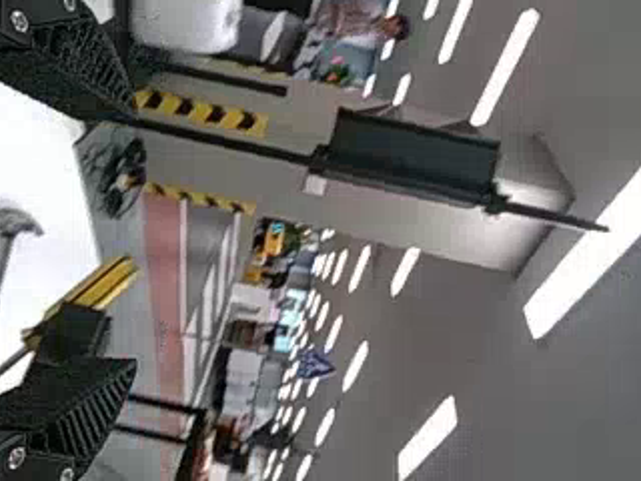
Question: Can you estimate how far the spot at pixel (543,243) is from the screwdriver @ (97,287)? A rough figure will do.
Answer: approx. 3.1 meters

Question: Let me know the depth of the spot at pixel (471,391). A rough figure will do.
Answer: approx. 3.4 meters

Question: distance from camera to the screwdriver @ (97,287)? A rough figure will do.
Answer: approx. 0.3 meters

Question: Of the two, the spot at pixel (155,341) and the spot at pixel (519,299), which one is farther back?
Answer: the spot at pixel (155,341)

